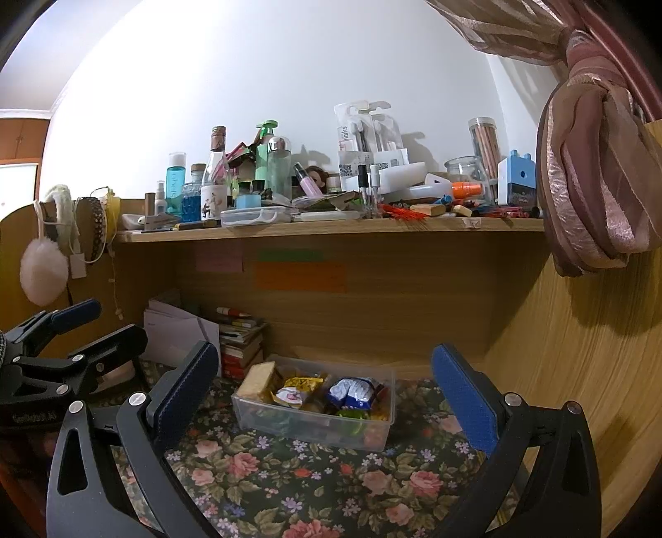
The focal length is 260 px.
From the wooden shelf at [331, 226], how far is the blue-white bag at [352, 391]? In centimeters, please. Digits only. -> 24
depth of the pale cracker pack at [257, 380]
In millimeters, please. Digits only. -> 380
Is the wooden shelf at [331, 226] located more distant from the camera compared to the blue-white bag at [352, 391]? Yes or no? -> no
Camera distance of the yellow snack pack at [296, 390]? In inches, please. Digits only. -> 14
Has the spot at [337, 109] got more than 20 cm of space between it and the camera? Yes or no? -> yes
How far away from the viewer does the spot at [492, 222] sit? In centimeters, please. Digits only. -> 23
